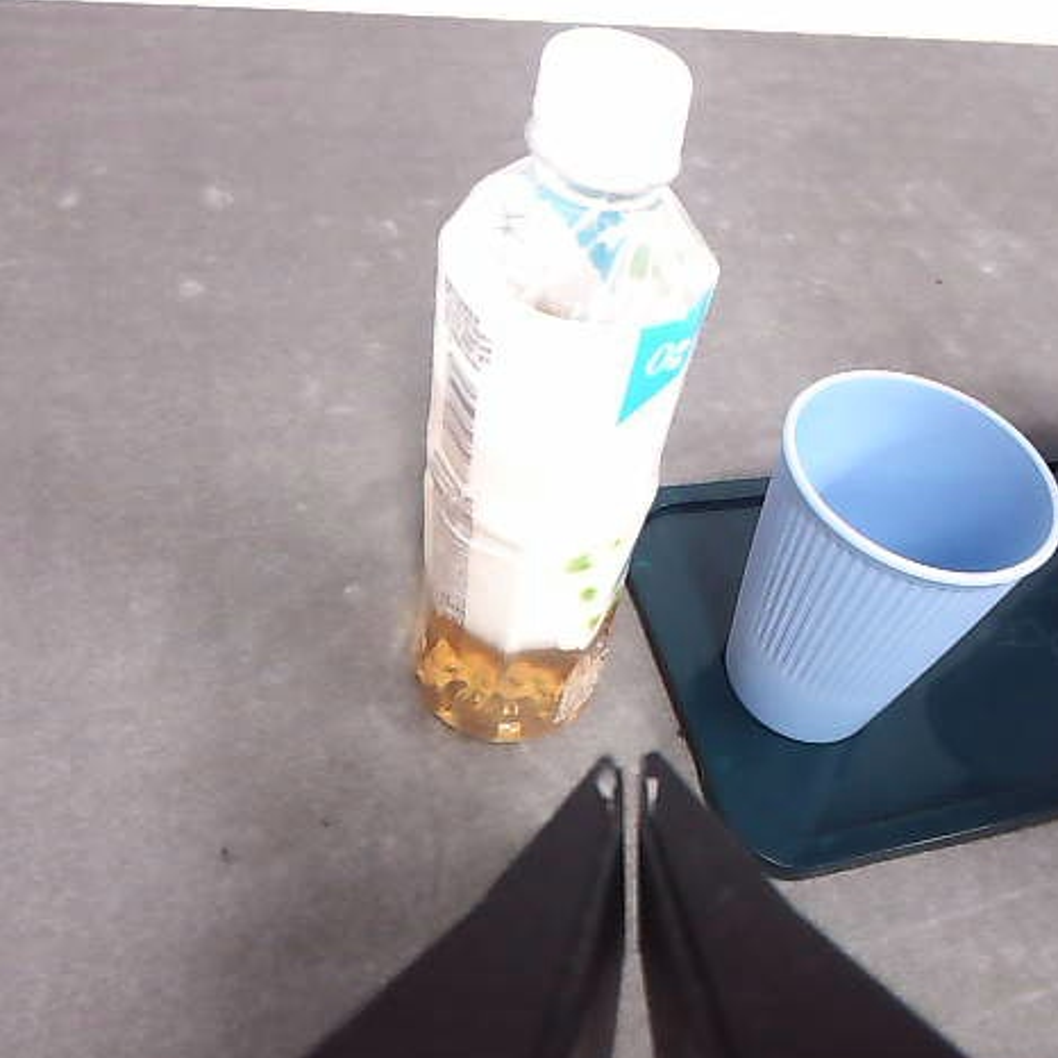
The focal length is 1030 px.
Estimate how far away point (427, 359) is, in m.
0.445
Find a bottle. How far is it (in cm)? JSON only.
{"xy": [577, 271], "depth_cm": 21.5}
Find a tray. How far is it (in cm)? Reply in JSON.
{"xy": [1052, 714], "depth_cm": 38.3}
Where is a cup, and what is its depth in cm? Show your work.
Pixel: (911, 509)
Edges: (727, 656), (993, 412)
Size in the image = √((993 - 727)² + (656 - 412)²) = 361 px
Actual size ≈ 11.7 cm
Distance from the camera = focal length × actual size / size in the image = 1030 × 11.7 / 361 = 33.4 cm
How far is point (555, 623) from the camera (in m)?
0.295
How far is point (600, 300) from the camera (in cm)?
21.6
